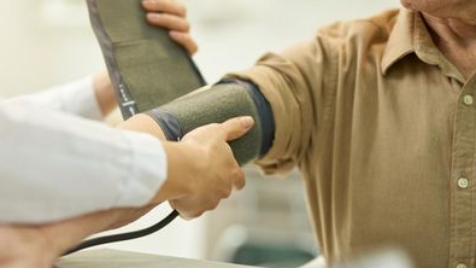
* **the white coat sleeve seen at (68, 99) distance from lens:** 5 ft
* **the blood pressure cuff seen at (135, 42) distance from lens:** 5 ft
* **the rolled-up shirt sleeve seen at (297, 97) distance from lens:** 5 ft
